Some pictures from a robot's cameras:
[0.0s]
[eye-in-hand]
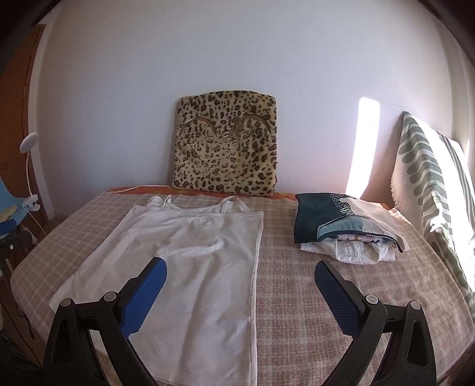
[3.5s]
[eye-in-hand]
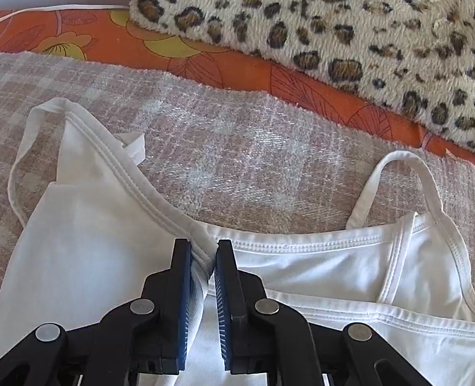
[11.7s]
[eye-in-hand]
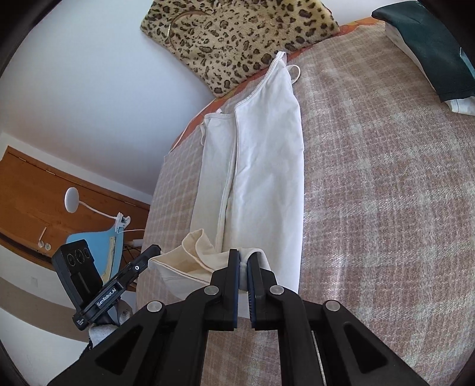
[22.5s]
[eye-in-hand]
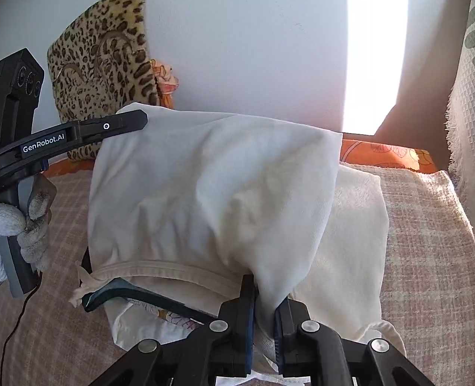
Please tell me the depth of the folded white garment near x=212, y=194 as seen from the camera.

about 14.9 cm

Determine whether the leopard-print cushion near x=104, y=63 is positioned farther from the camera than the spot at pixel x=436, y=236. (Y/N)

Y

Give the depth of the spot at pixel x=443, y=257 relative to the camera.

about 17.3 cm

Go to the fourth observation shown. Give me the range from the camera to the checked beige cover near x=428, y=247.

about 18.7 cm

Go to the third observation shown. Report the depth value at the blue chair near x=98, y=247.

about 80.2 cm

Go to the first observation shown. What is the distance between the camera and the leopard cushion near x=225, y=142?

about 59.1 cm

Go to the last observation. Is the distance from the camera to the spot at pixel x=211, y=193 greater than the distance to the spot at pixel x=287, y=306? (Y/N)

Y

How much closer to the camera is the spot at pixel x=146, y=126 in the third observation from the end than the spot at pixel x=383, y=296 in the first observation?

3.5 cm

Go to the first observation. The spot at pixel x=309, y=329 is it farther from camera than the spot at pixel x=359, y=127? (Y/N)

N

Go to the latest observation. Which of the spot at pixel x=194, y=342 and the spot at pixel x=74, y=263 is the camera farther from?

the spot at pixel x=74, y=263

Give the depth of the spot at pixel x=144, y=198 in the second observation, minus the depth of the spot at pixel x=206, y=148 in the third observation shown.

-19.8 cm

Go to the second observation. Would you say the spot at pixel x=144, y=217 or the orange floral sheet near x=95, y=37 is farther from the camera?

the orange floral sheet near x=95, y=37

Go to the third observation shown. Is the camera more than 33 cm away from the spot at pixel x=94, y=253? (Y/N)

Y

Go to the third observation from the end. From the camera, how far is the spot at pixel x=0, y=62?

about 19.8 cm

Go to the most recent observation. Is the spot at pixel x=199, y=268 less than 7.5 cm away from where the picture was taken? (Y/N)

N

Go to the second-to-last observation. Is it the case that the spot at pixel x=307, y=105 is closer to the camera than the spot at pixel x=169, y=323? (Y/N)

N

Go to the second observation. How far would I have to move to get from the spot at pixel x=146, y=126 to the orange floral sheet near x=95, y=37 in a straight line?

about 12.7 cm

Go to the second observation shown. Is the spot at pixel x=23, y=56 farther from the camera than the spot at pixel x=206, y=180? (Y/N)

Y

